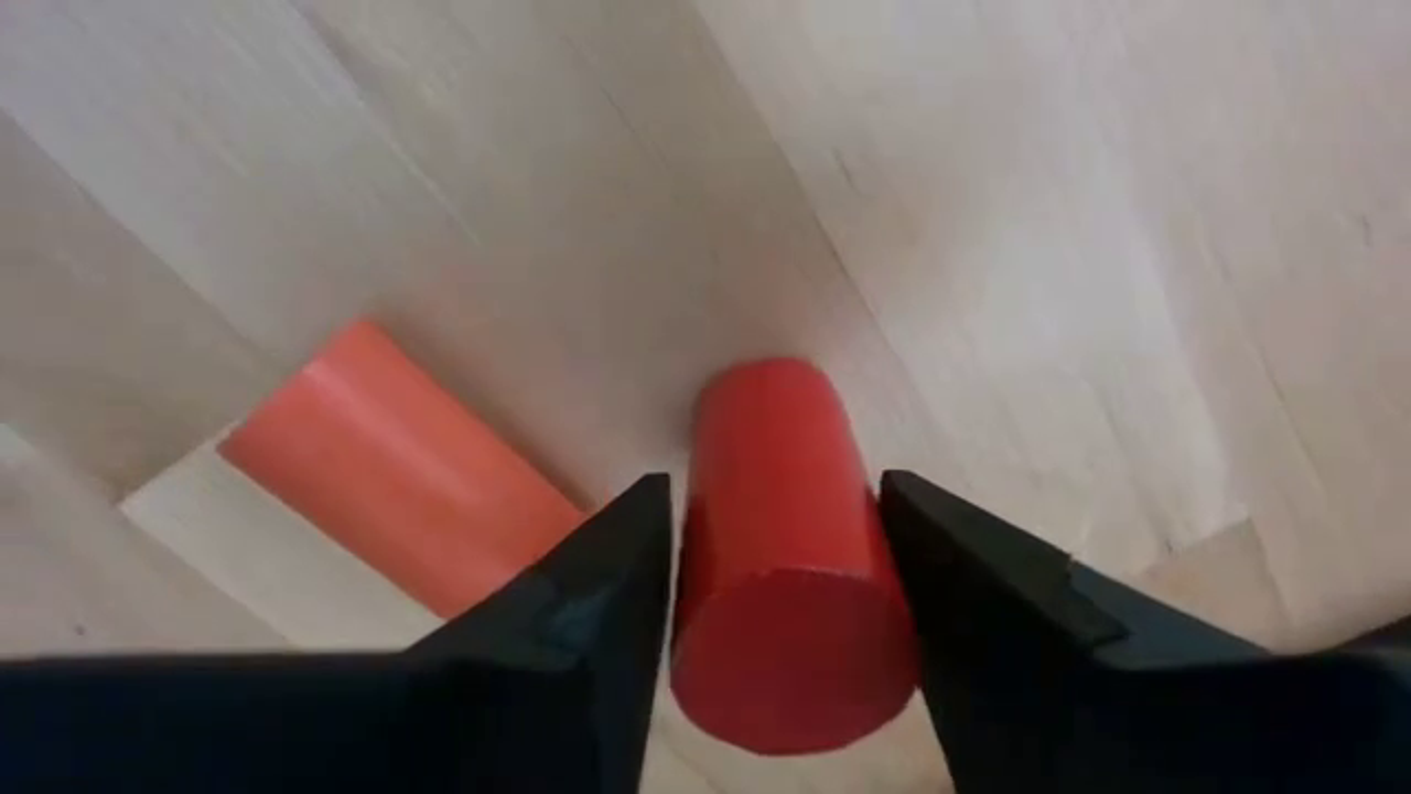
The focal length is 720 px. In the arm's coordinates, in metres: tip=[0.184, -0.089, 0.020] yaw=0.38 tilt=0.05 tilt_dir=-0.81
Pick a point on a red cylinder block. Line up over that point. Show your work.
Red cylinder block: pixel (788, 550)
Where the gripper would land: (775, 519)
Error right in the image ~ -0.001 m
Error up in the image ~ 0.012 m, ignoring height (the point only appears below the landing spot because of the viewpoint)
Image right, in the arm's axes = (cos(yaw), sin(yaw)) = (cos(0.38), sin(0.38)) = (0.929, 0.371)
Image up, in the arm's axes = (-sin(yaw), cos(yaw)) = (-0.371, 0.929)
Move = error right * image right + error up * image up = -0.001 * (0.929, 0.371) + 0.012 * (-0.371, 0.929) = (-0.005, 0.011) m
Goal = tip + move = (0.184, -0.089) + (-0.005, 0.011) = (0.179, -0.078) m
Distance to move = sqrt((-0.005)**2 + 0.011**2) = 0.012 m
Lined up to begin with (within 0.02 m)? 0.012 < 0.02, so yes
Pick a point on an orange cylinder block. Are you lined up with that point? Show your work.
Orange cylinder block: pixel (397, 477)
Where the gripper would land: (775, 519)
Error right in the image ~ -0.058 m
Error up in the image ~ 0.007 m
Image right, in the arm's axes = (cos(yaw), sin(yaw)) = (cos(0.38), sin(0.38)) = (0.929, 0.371)
Image up, in the arm's axes = (-sin(yaw), cos(yaw)) = (-0.371, 0.929)
Move = error right * image right + error up * image up = -0.058 * (0.929, 0.371) + 0.007 * (-0.371, 0.929) = (-0.056, -0.015) m
Goal = tip + move = (0.184, -0.089) + (-0.056, -0.015) = (0.128, -0.104) m
Distance to move = sqrt((-0.056)**2 + (-0.015)**2) = 0.058 m
Lined up (within 0.02 m)? 0.058 >= 0.02, so no
